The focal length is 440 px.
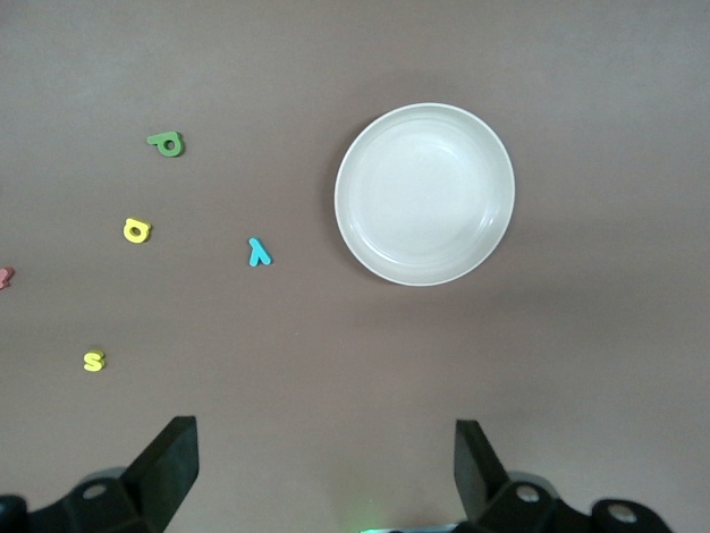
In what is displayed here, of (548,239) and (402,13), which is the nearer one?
(402,13)

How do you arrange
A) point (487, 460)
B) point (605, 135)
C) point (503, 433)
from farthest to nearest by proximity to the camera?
point (503, 433) → point (605, 135) → point (487, 460)

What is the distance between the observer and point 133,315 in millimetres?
519

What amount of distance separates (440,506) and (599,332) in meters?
0.332

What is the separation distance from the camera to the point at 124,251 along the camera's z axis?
49.7 centimetres

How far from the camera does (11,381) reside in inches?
20.96

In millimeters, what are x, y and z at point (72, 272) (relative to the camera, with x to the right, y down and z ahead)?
(-323, 7, 500)

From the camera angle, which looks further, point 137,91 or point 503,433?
point 503,433

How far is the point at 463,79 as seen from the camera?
1.534 ft

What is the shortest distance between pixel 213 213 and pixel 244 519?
17.08 inches

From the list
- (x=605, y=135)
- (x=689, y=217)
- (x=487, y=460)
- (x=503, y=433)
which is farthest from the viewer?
(x=503, y=433)

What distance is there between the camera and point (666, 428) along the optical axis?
610 mm

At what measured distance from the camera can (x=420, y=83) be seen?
1.529 ft

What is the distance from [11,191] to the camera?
471mm

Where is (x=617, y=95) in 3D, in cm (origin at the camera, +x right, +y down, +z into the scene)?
(29.1, -19.0, 48.1)

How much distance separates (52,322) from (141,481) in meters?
0.502

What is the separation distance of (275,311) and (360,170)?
19.4 cm

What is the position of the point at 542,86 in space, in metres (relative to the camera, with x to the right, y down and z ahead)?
(0.204, -0.196, 0.474)

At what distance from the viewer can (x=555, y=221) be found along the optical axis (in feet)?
1.697

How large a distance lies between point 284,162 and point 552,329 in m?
0.391

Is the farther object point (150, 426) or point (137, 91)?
point (150, 426)

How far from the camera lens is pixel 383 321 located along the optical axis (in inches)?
21.27

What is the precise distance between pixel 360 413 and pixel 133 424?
292 millimetres
